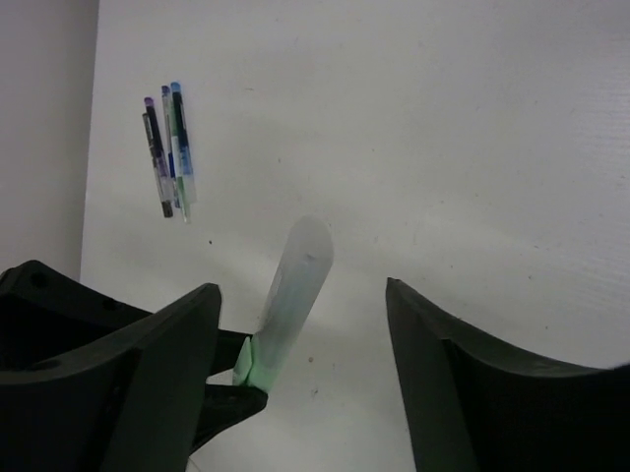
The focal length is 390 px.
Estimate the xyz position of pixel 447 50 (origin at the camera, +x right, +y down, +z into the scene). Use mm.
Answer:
(81, -117, 240)

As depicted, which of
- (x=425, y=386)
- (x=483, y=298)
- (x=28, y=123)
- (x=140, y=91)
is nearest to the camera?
(x=425, y=386)

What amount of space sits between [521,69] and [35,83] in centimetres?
70.4

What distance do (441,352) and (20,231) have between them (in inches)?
30.08

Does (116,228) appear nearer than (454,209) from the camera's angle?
No

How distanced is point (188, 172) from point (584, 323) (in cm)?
38.4

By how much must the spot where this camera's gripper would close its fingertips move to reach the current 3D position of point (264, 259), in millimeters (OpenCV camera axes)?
(-43, -1, 208)

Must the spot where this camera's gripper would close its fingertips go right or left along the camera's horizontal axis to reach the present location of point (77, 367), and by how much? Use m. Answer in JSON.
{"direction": "left", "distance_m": 0.039}

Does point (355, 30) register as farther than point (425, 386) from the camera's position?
Yes

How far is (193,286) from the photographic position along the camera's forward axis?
43.6 cm

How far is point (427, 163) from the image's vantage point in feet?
0.82

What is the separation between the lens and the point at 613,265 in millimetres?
190

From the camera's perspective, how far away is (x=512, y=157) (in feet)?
0.72

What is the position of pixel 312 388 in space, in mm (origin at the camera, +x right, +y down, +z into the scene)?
(-4, 125, 323)

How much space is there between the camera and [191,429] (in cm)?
11.3

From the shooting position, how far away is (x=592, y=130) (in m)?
0.19

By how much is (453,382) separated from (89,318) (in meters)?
0.17

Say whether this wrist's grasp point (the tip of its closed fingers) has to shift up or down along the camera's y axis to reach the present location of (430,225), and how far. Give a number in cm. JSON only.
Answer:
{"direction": "up", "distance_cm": 2.8}

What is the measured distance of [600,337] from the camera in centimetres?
19.4

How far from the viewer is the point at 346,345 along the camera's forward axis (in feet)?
0.98

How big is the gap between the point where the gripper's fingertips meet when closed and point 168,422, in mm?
67

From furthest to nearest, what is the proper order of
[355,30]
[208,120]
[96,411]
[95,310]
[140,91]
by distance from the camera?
[140,91] > [208,120] > [355,30] > [95,310] > [96,411]

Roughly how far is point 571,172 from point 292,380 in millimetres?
259

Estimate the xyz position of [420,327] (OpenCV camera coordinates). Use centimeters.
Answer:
(2.7, 2.3, 10.0)

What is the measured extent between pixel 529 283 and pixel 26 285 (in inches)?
9.89

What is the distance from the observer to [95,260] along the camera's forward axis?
2.044 ft

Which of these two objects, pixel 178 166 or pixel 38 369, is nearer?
pixel 38 369
